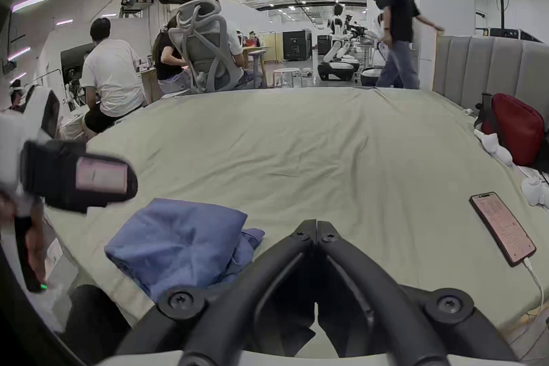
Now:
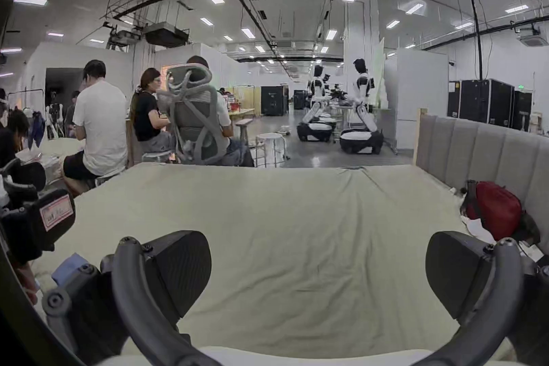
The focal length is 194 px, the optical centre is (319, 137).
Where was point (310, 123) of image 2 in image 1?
[330, 63]
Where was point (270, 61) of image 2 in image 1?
[291, 8]
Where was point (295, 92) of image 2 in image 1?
[319, 37]
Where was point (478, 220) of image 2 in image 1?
[494, 136]
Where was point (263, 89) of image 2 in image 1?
[284, 34]
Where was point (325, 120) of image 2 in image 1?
[348, 60]
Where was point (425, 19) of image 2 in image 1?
out of view
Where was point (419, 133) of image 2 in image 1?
[435, 56]
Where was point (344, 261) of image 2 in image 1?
[331, 152]
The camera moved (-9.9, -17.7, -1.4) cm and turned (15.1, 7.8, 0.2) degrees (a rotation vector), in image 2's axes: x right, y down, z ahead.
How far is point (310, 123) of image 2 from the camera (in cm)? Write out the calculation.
Same point in image 1: (330, 63)
Lens distortion: small
Without the rotation = (330, 63) rotated by (-15.1, -7.8, -0.2) degrees = (303, 117)
Parallax in x = 303 - 310 = -7 px, too small to triangulate
Depth ≈ 393.2 cm
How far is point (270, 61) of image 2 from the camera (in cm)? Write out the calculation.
Same point in image 1: (291, 8)
Lens distortion: too large to triangulate
Depth ≈ 729.7 cm
